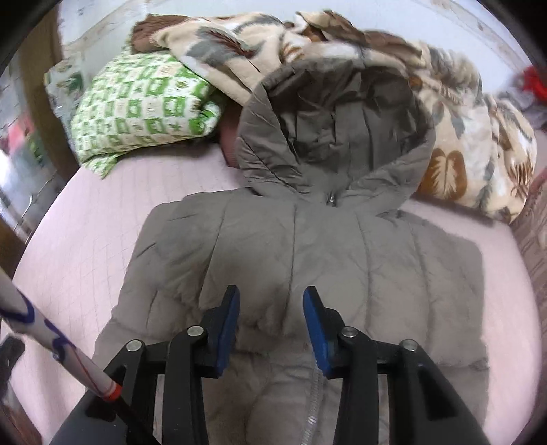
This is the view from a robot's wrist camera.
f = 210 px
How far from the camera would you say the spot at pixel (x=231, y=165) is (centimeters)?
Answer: 41.5 centimeters.
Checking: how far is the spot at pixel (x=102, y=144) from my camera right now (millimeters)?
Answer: 338 millimeters.
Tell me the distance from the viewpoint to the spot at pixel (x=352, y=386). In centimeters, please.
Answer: 4.8 centimeters.
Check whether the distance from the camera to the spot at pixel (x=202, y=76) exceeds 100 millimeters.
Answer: Yes.
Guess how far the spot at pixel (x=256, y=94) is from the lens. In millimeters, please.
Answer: 199 millimeters.
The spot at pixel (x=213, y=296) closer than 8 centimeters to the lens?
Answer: No.
